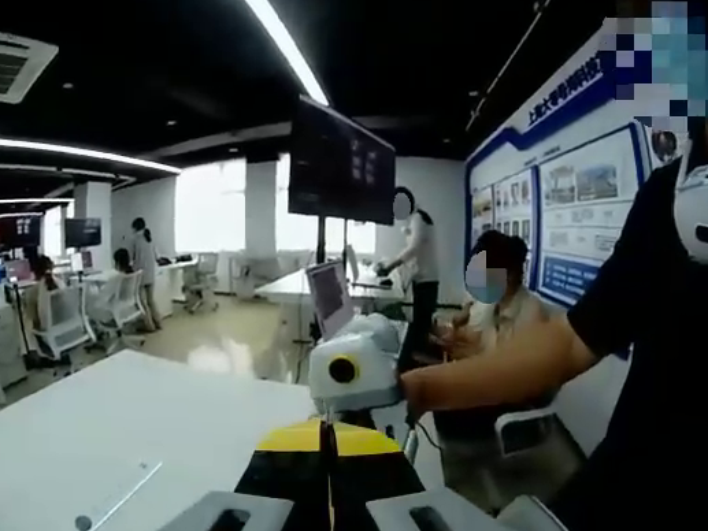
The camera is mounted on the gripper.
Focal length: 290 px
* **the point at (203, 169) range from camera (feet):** 16.7
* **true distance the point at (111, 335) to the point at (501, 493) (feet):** 12.8
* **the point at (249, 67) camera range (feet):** 7.6
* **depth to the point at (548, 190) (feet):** 6.2
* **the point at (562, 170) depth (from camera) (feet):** 5.4
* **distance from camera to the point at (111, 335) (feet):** 8.1
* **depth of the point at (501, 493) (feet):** 2.7
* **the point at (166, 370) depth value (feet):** 2.6
